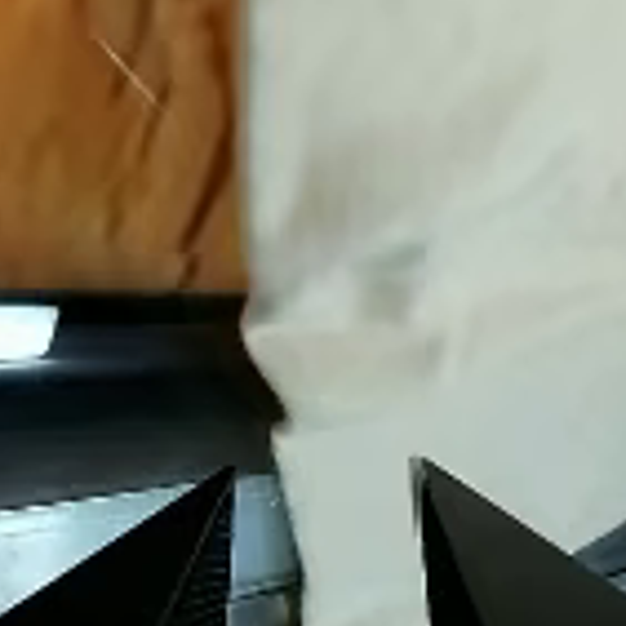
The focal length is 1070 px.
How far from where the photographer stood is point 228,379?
230 millimetres

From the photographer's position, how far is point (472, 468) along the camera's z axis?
0.297 meters

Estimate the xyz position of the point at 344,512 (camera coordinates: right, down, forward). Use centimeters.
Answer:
(0.8, 5.1, 27.2)

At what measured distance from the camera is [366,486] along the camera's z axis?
0.888ft

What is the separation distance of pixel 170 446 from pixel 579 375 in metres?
0.132

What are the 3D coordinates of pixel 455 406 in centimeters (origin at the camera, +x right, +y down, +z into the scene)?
(3.6, 2.4, 27.3)

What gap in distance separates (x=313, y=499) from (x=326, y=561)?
3.0 cm

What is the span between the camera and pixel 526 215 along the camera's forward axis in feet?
0.820

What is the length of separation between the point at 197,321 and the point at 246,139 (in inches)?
1.63

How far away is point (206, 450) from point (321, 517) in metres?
0.044

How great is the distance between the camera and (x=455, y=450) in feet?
0.939

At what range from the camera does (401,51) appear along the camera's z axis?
0.201 meters

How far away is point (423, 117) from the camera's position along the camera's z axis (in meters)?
0.214

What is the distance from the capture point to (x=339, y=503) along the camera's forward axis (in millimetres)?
269

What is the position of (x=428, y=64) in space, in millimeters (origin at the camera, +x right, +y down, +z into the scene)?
(22, -48, 206)

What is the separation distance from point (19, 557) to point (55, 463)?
0.020 metres

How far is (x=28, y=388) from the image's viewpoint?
20.0 centimetres

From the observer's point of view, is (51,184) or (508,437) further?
(508,437)

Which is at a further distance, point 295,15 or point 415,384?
point 415,384

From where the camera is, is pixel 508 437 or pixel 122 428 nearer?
pixel 122 428

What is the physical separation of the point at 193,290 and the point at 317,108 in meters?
0.043
